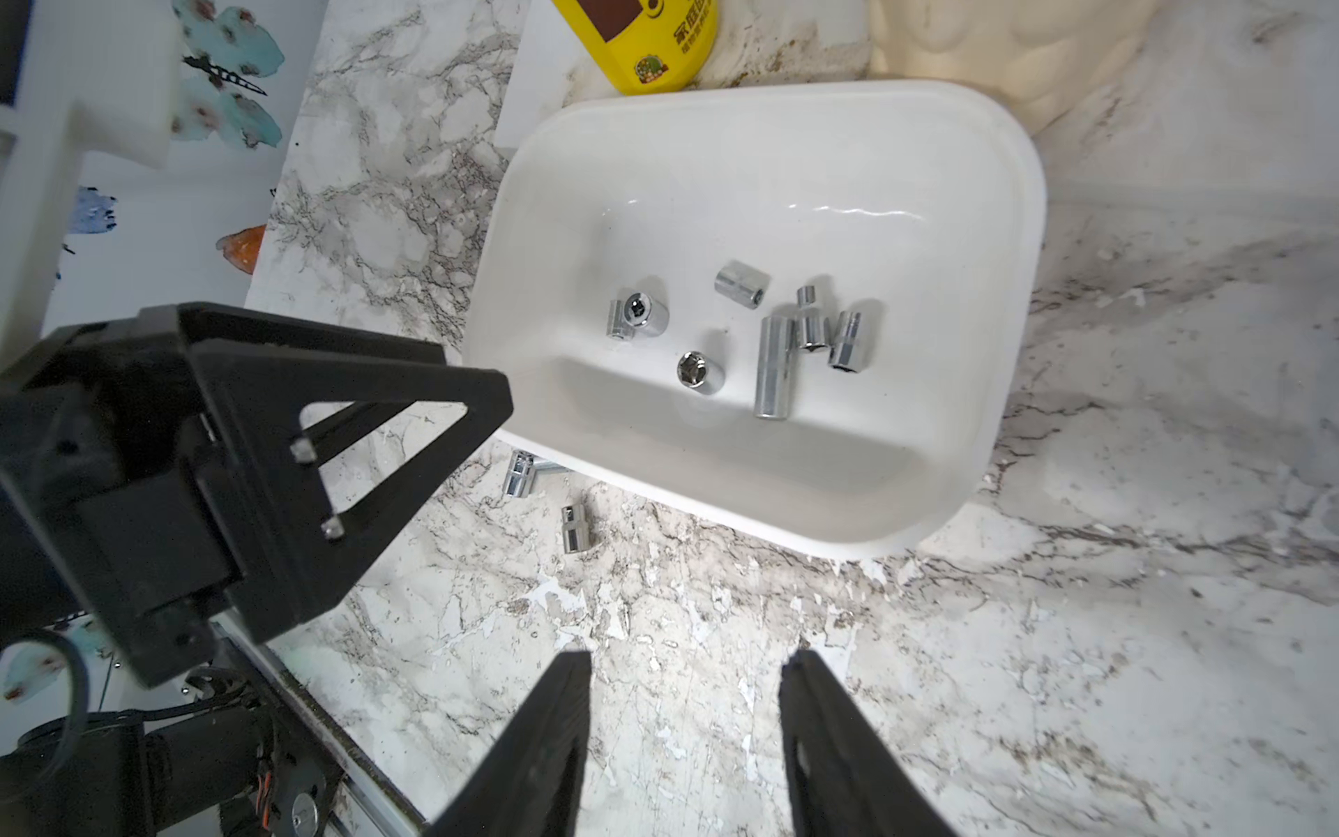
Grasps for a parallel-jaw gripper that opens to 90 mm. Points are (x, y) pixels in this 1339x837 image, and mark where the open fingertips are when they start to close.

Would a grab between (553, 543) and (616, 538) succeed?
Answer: Yes

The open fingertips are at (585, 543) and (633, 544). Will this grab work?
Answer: No

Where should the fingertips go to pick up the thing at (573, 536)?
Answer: [[559, 520], [605, 540]]

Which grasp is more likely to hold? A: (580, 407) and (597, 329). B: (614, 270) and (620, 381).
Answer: B

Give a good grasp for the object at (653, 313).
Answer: [[637, 359], [642, 285]]

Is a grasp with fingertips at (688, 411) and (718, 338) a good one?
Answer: Yes

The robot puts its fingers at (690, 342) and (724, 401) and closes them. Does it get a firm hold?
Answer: Yes

